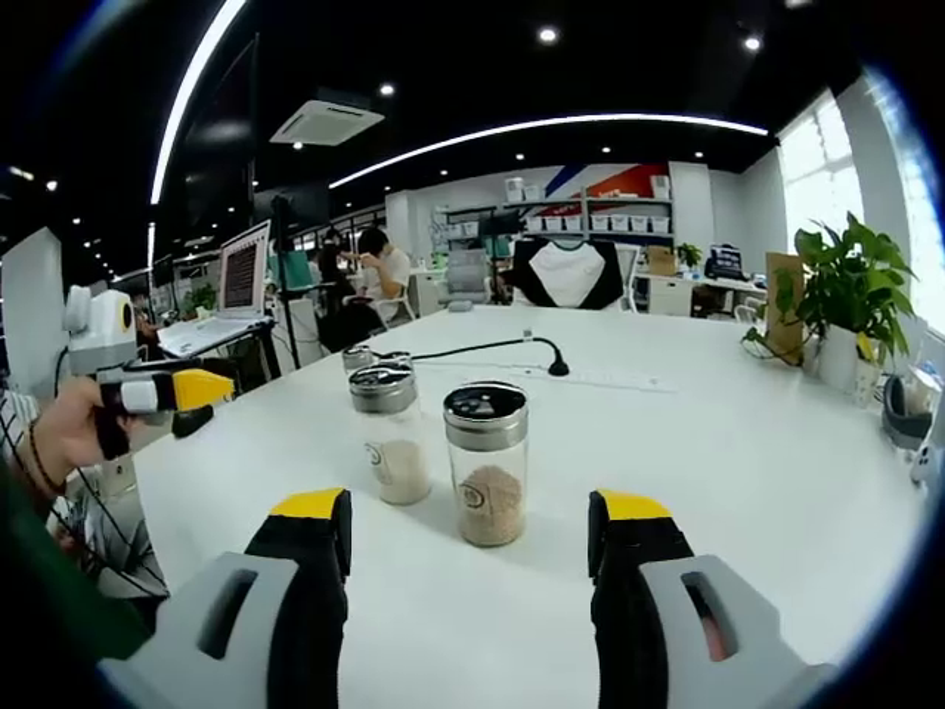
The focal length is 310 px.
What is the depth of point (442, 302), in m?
3.269
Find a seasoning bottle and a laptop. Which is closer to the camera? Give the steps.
Seasoning bottle: at (488, 412), depth ≈ 17.7 cm
Laptop: at (241, 291), depth ≈ 65.7 cm
Compare the depths: 17.7 < 65.7
Answer: seasoning bottle
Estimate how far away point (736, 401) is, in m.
0.348
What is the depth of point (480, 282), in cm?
346.9
